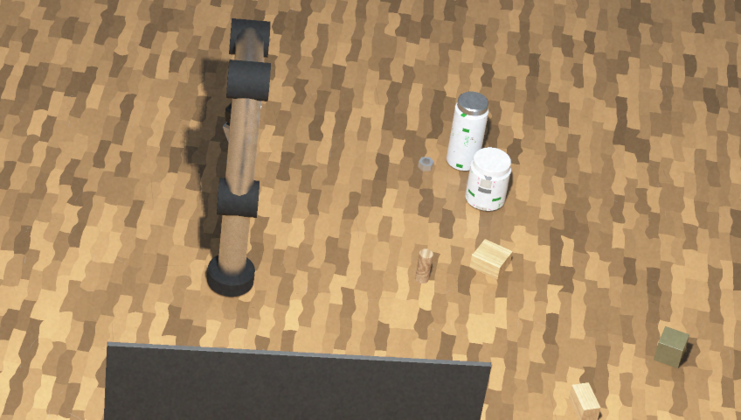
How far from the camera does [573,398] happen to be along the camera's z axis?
377.2 centimetres

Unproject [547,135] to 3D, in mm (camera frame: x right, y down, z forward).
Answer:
(345, -146, 4315)

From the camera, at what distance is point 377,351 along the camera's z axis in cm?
382.8

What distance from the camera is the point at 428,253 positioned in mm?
3935

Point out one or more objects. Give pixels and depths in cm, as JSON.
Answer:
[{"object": "nut", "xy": [428, 164], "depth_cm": 420.9}, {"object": "cylinder", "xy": [424, 266], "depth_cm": 393.8}]

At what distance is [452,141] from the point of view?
4.17 metres

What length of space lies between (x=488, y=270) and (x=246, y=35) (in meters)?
0.61

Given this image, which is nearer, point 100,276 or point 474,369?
point 474,369

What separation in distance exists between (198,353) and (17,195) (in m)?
1.00

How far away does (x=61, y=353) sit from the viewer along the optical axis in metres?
3.74

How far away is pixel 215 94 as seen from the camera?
429.5 centimetres

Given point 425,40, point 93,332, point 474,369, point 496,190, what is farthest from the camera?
point 425,40

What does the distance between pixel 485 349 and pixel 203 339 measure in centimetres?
49.1

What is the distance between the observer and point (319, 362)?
3.15 meters

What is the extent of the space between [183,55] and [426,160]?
54.8 centimetres

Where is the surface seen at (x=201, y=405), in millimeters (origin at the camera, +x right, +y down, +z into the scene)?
(-245, 283, 3204)

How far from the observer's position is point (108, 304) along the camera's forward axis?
384.2cm

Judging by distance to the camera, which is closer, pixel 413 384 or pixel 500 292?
pixel 413 384
